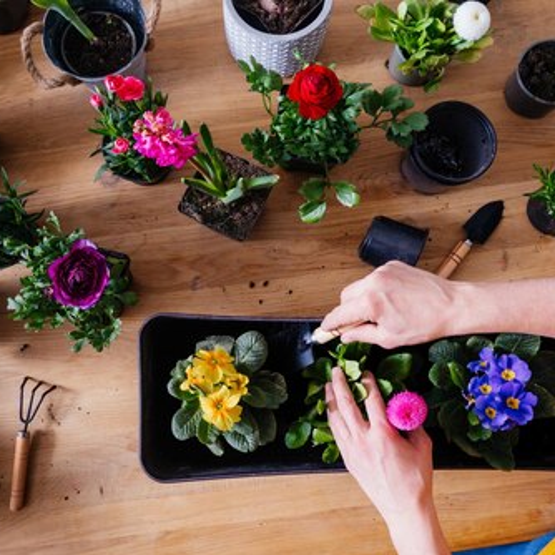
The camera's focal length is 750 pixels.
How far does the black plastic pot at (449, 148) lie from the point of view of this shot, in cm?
The black plastic pot at (449, 148) is at a depth of 92.6 cm.

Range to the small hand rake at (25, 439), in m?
From the viewpoint of this photo, the small hand rake at (25, 439) is 0.905 m away.

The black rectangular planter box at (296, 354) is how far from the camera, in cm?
The distance between the lens and the black rectangular planter box at (296, 354) is 89.1 cm.

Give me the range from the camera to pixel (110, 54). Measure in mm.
The depth of pixel (110, 54) is 919 mm.

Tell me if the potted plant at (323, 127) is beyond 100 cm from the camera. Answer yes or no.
No.

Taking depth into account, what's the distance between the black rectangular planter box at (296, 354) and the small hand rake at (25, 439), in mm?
The small hand rake at (25, 439) lies at a distance from the black rectangular planter box at (296, 354) of about 343 mm.

